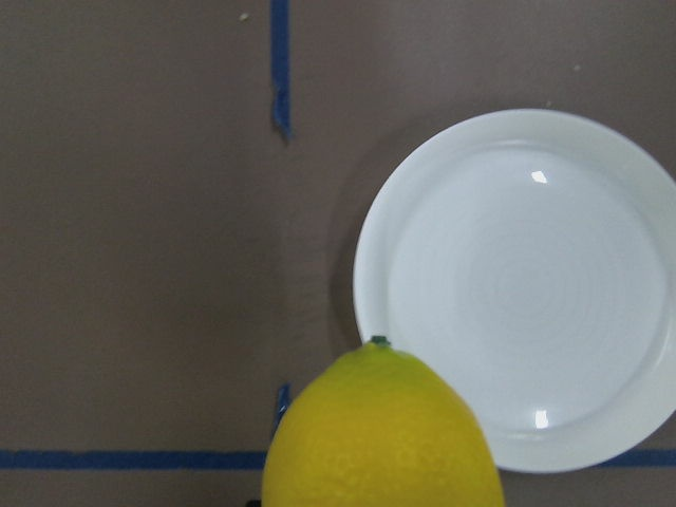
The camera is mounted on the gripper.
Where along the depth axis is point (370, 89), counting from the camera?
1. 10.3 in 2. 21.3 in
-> 1
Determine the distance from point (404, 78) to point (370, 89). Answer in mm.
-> 19 mm
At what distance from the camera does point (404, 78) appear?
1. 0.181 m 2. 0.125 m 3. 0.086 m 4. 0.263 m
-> 4
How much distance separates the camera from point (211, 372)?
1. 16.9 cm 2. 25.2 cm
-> 2
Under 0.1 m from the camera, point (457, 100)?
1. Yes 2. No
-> 2
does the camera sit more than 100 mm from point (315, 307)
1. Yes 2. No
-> 1
